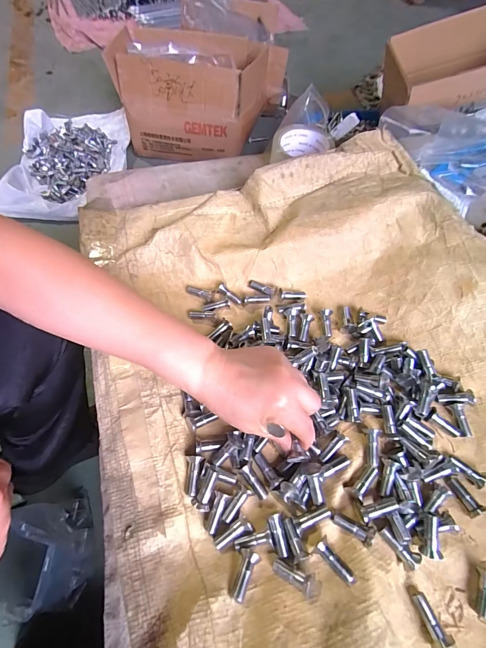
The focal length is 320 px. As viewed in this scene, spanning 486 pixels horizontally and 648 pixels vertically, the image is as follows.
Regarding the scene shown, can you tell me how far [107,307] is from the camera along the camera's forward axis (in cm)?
25.5

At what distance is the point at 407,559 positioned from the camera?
0.922ft

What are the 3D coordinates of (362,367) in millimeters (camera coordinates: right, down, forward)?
(142, 52, 384)

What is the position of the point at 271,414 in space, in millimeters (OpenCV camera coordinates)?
(22, 71, 252)

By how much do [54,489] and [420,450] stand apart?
1.967 feet

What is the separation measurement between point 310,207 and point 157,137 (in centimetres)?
78.1

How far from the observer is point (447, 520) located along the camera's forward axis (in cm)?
30.1

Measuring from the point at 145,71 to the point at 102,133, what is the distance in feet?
1.03

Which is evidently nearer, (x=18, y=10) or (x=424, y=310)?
(x=424, y=310)

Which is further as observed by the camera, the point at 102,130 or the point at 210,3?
the point at 102,130

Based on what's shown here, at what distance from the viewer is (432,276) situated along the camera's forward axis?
40.3 centimetres

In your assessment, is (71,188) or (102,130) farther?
(102,130)

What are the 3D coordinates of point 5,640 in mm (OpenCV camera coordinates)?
(-345, 459, 466)

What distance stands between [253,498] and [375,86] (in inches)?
62.38

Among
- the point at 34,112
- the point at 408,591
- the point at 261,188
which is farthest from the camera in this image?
the point at 34,112

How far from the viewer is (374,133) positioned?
0.51 m

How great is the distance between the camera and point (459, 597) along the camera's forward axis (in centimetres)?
28.3

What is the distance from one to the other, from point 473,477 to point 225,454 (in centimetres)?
25.2

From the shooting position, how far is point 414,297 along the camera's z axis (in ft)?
1.34

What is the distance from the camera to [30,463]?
0.49 m

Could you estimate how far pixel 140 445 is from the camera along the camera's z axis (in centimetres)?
32.1

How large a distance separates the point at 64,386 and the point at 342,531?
1.109ft

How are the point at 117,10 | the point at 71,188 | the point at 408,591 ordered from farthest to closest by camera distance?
the point at 117,10 > the point at 71,188 > the point at 408,591
